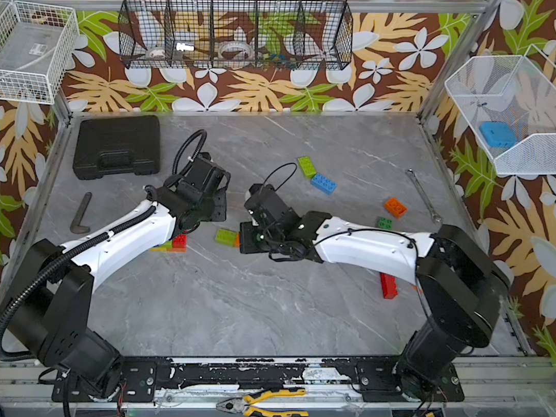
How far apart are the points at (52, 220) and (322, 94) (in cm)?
87.7
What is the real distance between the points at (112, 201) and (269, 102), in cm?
58.6
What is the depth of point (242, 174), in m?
1.085
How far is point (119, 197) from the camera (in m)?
1.038
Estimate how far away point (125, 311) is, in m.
0.849
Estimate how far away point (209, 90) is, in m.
1.201
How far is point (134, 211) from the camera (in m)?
0.583
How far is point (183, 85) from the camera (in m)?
1.189
